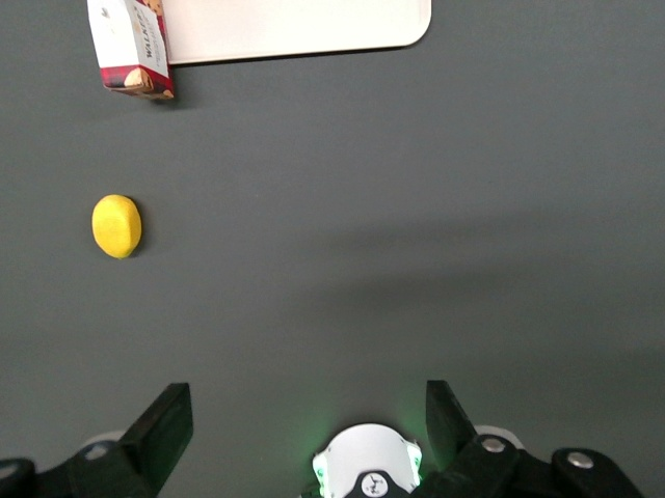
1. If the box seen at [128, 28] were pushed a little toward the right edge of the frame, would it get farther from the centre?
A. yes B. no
B. no
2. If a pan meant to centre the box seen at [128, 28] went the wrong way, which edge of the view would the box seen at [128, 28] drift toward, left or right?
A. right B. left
B. left
